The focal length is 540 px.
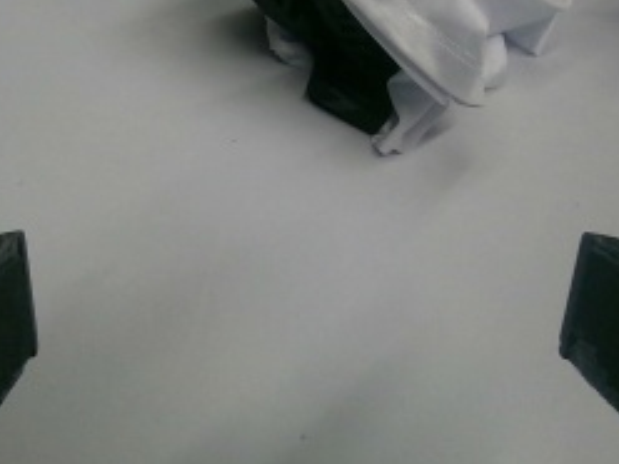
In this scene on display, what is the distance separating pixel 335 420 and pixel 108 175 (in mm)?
117

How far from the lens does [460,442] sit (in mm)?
165

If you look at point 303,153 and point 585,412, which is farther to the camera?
point 303,153

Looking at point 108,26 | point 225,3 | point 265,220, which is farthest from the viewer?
point 225,3

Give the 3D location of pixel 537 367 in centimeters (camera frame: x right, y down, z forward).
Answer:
(7.5, 4.5, 19.0)

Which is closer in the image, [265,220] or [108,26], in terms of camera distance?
[265,220]

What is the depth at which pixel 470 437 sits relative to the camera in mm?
166

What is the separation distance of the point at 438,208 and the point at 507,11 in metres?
0.139

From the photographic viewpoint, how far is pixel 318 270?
192 millimetres

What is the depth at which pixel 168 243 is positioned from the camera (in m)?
0.182

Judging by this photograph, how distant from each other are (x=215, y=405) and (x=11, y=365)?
83mm

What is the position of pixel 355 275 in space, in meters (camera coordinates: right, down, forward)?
(0.016, 0.015, 0.195)

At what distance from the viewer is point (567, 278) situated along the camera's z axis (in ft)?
0.729

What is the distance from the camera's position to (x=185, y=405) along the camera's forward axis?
14.9 centimetres

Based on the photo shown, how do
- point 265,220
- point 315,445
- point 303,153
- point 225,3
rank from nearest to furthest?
point 315,445 → point 265,220 → point 303,153 → point 225,3

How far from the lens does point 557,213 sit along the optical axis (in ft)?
0.812

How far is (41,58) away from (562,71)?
0.294m

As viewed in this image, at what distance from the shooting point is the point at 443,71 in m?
0.207

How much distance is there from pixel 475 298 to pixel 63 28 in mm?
219

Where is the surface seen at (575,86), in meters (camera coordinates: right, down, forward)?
(0.154, -0.086, 0.331)

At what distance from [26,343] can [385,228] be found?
155 mm

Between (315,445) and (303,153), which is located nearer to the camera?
(315,445)

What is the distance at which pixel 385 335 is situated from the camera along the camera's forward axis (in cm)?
18.2
